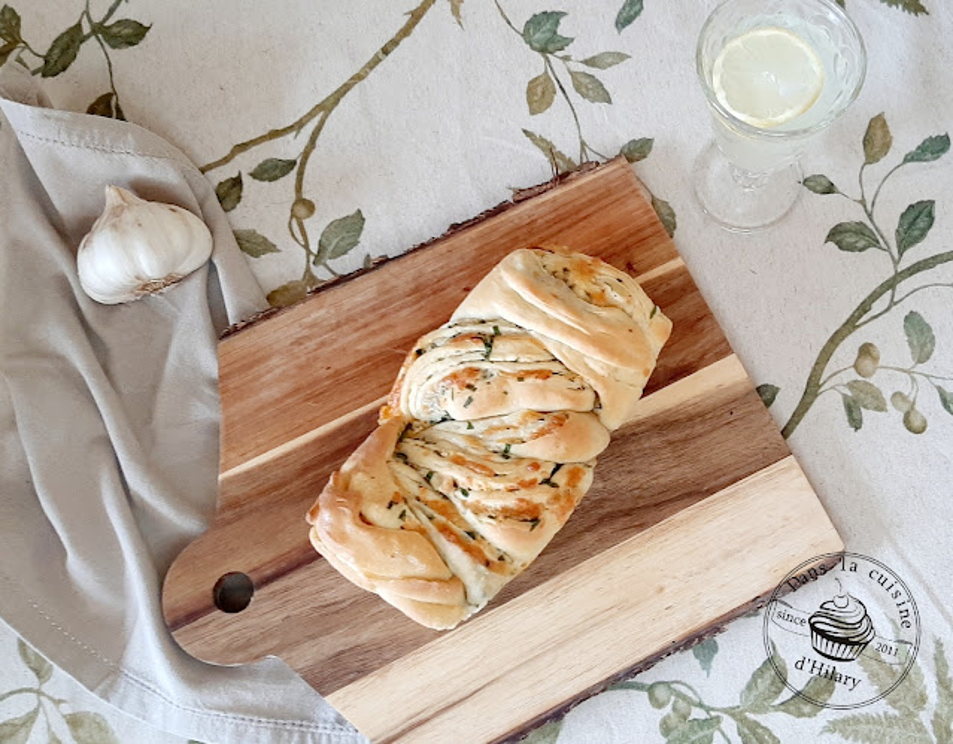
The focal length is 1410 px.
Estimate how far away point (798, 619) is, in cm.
73.1
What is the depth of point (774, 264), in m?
0.756
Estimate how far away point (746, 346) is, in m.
0.749
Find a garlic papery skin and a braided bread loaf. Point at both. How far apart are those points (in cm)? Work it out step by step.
Garlic papery skin: at (139, 248), depth ≈ 71.6 cm
Braided bread loaf: at (489, 436), depth ≈ 65.4 cm
Gap across the image ≈ 20.0 cm
Depth gap = 71.6 − 65.4 = 6.2 cm
Total distance = √(gap across the image² + depth gap²) = √(20.0² + 6.2²) = 20.9 cm
